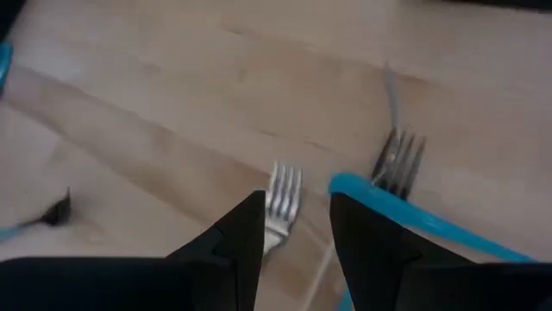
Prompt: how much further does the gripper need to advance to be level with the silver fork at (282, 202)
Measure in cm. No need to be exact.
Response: 6 cm along the approach axis.

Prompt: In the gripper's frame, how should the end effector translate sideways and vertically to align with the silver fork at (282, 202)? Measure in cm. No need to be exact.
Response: The gripper should go 1 cm to the left and 3 cm down.

